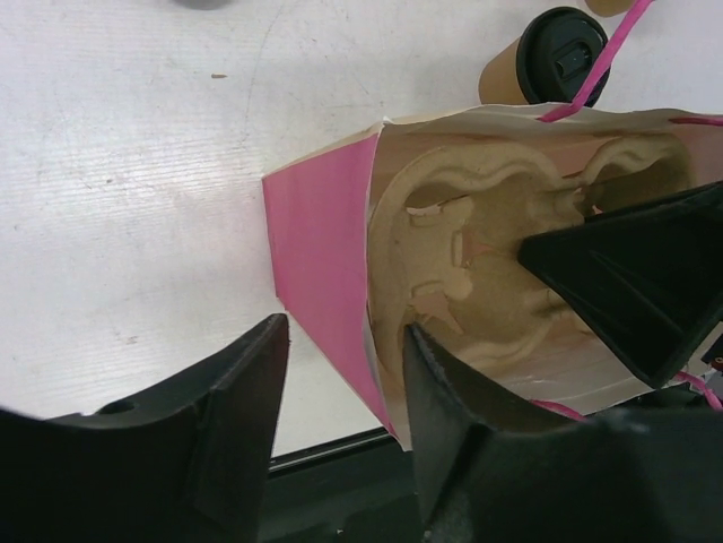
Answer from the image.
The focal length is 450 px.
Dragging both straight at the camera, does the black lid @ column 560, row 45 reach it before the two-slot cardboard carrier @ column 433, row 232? no
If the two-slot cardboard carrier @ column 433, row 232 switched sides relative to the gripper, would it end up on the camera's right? no
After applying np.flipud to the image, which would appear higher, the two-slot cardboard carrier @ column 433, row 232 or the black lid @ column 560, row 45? the two-slot cardboard carrier
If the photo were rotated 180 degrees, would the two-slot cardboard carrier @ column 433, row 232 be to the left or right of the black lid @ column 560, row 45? right
